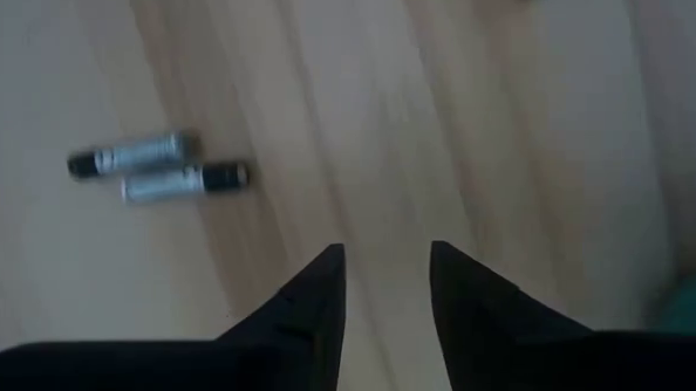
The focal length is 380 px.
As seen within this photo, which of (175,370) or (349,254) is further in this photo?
(349,254)

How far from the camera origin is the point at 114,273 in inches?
5.73

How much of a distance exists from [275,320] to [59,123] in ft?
0.43

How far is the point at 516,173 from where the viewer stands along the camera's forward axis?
117 millimetres

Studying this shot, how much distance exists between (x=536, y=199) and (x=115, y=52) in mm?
149

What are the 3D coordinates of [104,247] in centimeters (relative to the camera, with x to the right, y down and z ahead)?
(-9.3, 2.0, 14.4)

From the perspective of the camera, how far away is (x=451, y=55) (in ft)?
0.38

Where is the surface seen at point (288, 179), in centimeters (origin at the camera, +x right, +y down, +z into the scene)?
(-2.0, -0.5, 12.9)

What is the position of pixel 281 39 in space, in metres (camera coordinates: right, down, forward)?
(-0.021, -0.050, 0.121)

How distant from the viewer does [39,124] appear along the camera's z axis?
0.14 m

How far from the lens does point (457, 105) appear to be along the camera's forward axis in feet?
0.38

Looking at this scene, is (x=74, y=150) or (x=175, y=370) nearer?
(x=175, y=370)

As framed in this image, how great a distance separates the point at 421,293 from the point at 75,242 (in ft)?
0.43

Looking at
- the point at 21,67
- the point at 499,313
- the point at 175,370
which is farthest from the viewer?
the point at 21,67

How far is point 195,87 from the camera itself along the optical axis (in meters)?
0.13

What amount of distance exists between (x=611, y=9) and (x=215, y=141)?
0.415 ft

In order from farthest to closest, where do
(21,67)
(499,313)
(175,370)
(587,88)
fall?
(21,67) → (587,88) → (499,313) → (175,370)

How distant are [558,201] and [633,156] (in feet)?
0.08

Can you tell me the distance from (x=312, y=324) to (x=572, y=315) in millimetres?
99

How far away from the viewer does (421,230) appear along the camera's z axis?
124 mm

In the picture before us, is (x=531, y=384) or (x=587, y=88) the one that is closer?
(x=531, y=384)

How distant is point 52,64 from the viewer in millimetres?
135

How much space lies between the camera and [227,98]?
0.13 m
